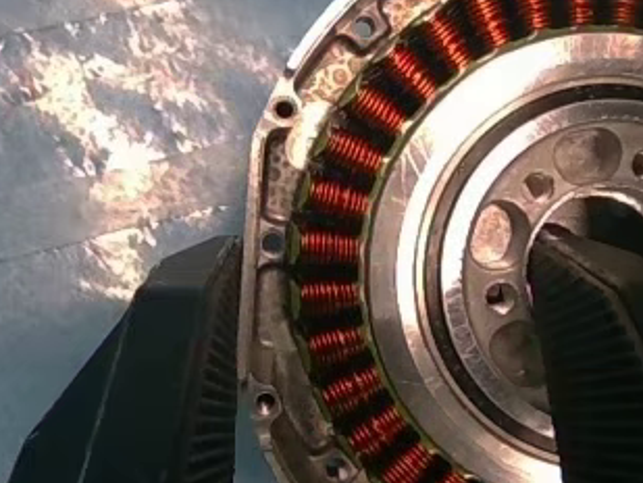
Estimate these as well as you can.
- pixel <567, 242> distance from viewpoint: 0.102 m
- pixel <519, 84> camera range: 0.106 m
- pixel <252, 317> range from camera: 0.101 m
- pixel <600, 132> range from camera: 0.109 m
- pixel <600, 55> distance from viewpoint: 0.107 m
